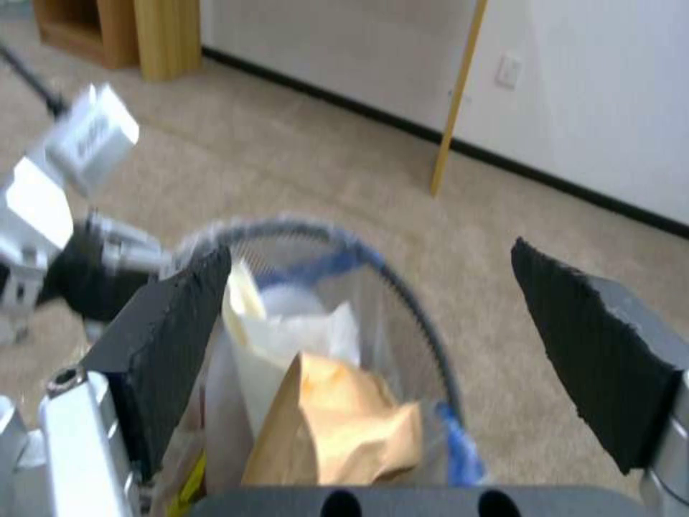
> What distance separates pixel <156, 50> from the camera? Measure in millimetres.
Approx. 1643 mm
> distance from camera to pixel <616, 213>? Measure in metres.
Approx. 1.631 m
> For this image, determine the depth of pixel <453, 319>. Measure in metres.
Approx. 0.967 m
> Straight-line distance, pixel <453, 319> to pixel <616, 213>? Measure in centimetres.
Approx. 121.1 cm
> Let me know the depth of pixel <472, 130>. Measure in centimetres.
Approx. 172.7 cm
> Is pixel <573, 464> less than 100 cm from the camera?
Yep
